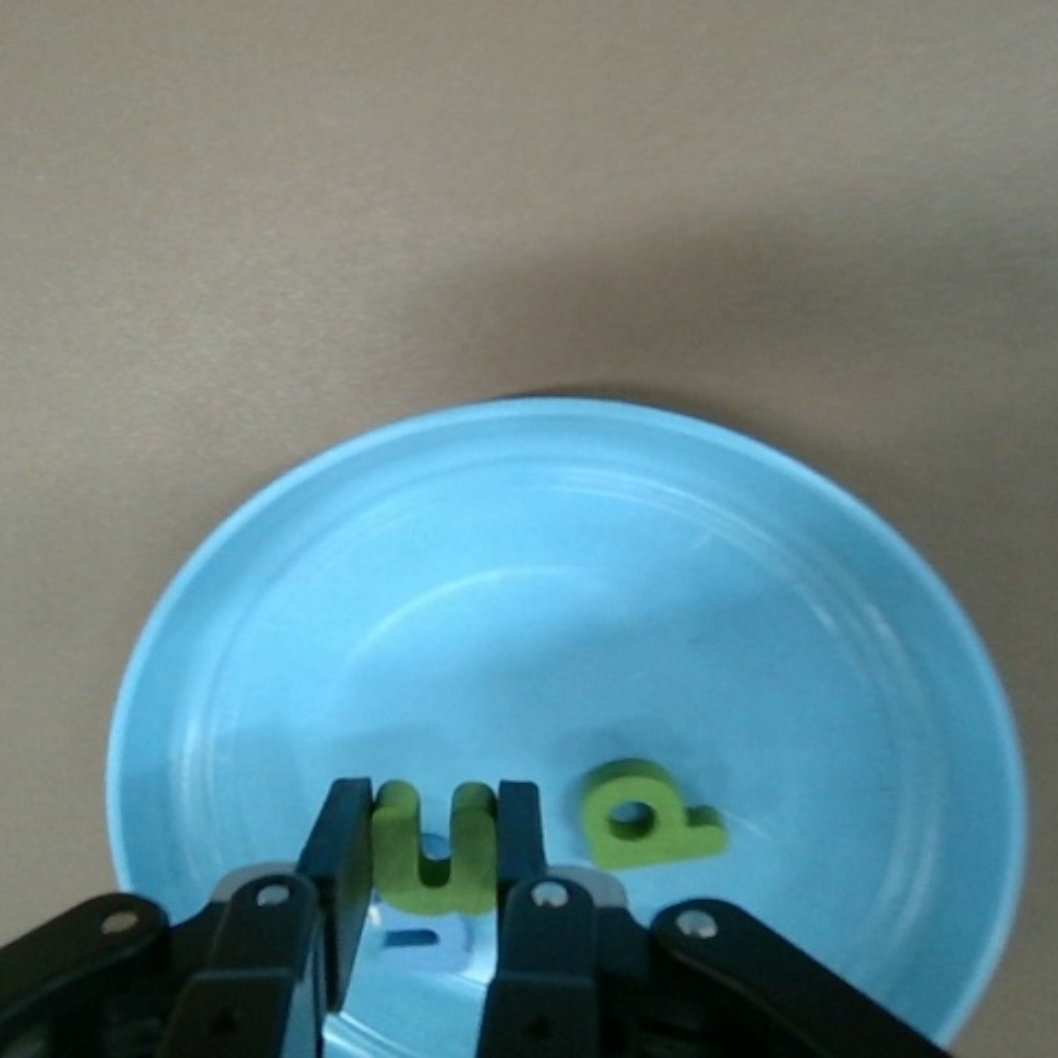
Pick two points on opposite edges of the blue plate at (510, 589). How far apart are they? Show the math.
Real size ≈ 18.1 cm
Opposite edges: (150, 620), (1018, 761)
Apparent size = sqrt((1018 - 150)^2 + (761 - 620)^2) = 879 px
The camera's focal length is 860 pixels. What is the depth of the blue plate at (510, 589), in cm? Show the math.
Depth = focal length * real size / apparent size = 860 * 18.1 / 879 = 17.7 cm
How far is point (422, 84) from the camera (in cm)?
17.8
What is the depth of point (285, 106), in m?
0.181
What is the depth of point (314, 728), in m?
0.208
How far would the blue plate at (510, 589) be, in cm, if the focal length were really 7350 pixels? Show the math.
Depth = focal length * real size / apparent size = 7350 * 18.1 / 879 = 151.3 cm
